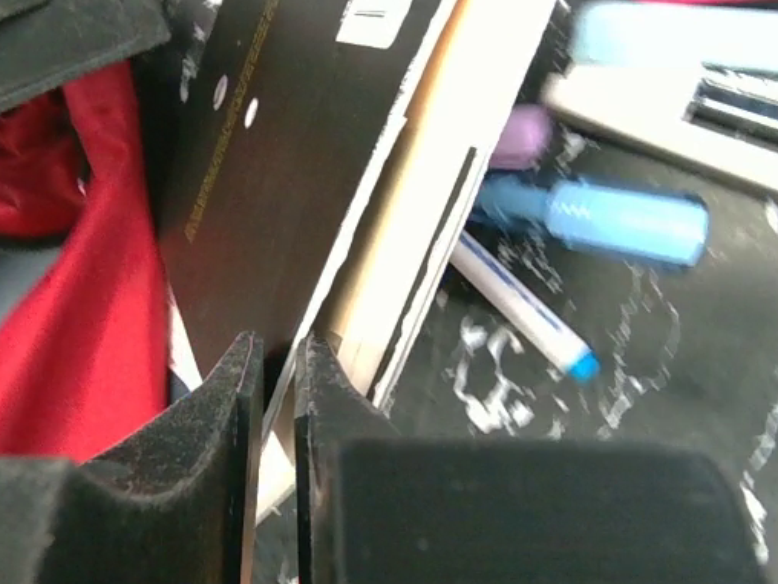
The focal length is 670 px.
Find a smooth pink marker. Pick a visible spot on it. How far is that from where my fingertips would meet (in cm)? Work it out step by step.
Where the fingertips would meet: at (279, 349), depth ≈ 14.9 cm
Smooth pink marker: at (527, 132), depth ≈ 23.5 cm
Ahead = object depth - fingertip depth = 23.5 - 14.9 = 8.6 cm
Right of the fingertips ≈ 8.3 cm
Down from the fingertips ≈ -6.6 cm
Distance = √(ahead² + right² + down²) = √(8.6² + 8.3² + (-6.6)²) = 13.7 cm
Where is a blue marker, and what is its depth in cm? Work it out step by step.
Position in the image: (640, 226)
Opposite edges: (587, 250), (596, 186)
Span in the image = √((596 - 587)² + (250 - 186)²) = 65 px
Actual span ≈ 2.2 cm
Depth = focal length · actual span / span in the image = 670 · 2.2 / 65 = 22.7 cm
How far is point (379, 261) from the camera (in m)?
0.134
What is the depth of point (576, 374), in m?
0.237
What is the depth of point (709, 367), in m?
0.219
